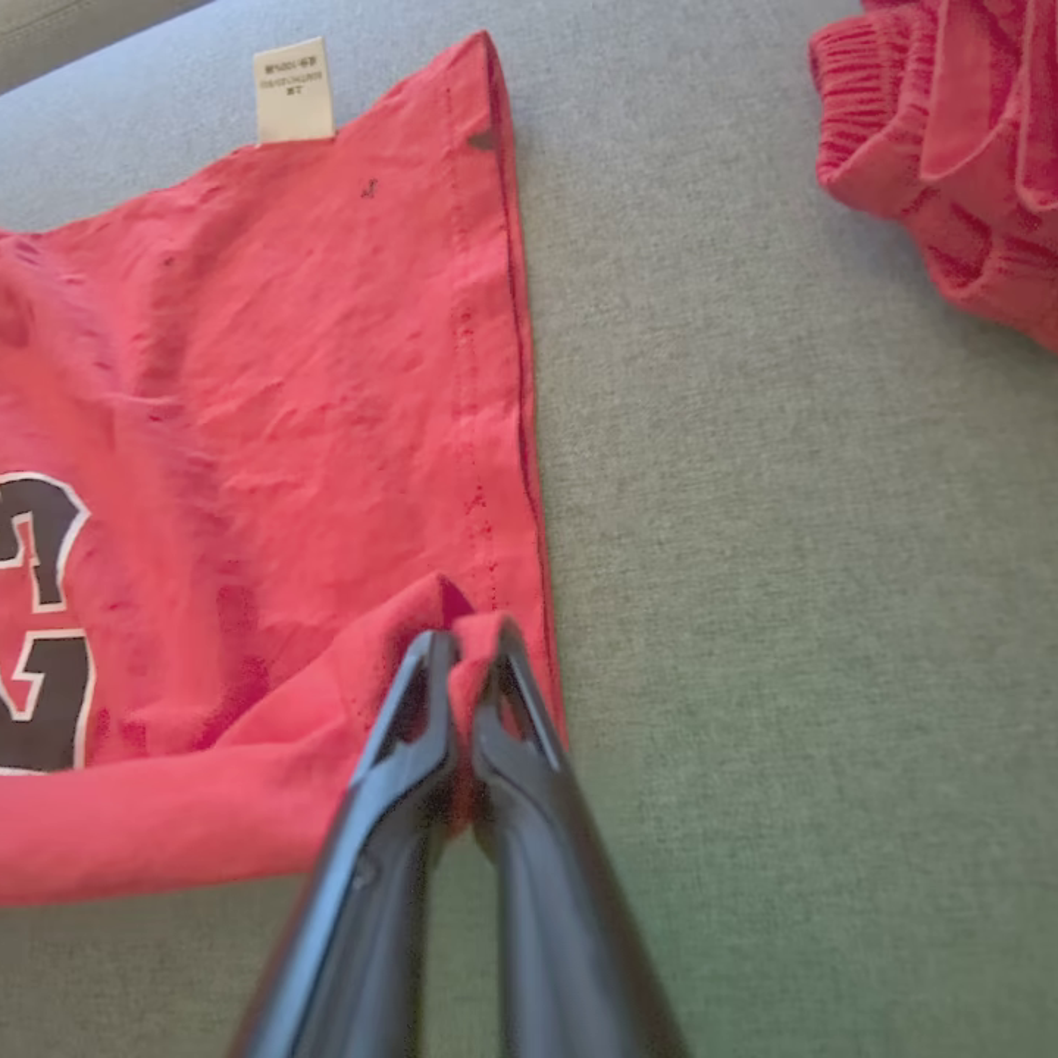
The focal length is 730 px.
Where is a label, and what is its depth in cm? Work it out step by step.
Position in the image: (291, 90)
Opposite edges: (256, 95), (329, 87)
Apparent size = sqrt((329 - 256)^2 + (95 - 87)^2) = 73 px
True size ≈ 2.5 cm
Depth = focal length * true size / apparent size = 730 * 2.5 / 73 = 25.0 cm
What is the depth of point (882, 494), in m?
0.164
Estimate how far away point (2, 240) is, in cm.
25.4
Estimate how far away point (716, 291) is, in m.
0.188
